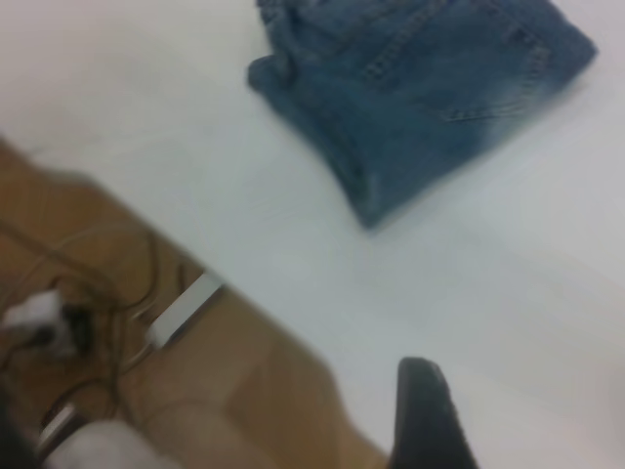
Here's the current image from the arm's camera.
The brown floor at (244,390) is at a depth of 143.7 centimeters.
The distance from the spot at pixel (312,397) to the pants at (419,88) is 102.3 centimeters.
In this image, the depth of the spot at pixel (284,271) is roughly 49.9 centimeters.
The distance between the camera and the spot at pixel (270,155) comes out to 56.7 centimeters.
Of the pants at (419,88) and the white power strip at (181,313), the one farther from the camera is the white power strip.
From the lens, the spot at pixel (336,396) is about 43.8 centimeters away.
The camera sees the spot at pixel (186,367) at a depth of 149.3 centimeters.
